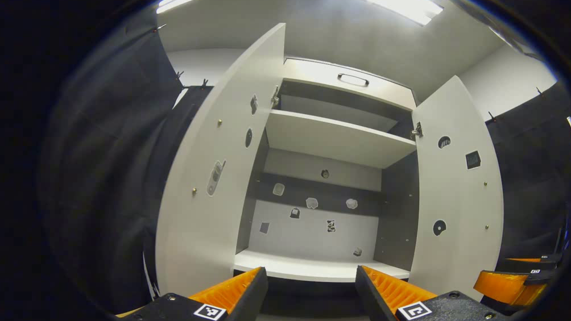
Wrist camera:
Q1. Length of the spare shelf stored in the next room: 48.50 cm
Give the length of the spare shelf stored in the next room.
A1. 48.50 cm

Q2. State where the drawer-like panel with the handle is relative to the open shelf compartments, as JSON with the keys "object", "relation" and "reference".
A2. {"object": "panel with handle", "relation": "above", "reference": "open shelf compartments"}

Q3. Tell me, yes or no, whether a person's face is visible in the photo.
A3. No, there is no person's face in view.

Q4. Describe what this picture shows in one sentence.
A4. A wide-angle view past a gripper with orange fingers and square black-and-white markers shows a pale cabinet with its doors open, with small patches or stickers on its doors and inside, and dark curtains on either side.

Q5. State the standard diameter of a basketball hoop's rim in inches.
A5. 18 inches

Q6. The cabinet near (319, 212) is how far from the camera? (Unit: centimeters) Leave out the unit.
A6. 65.7

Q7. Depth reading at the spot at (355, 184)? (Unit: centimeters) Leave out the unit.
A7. 69.8

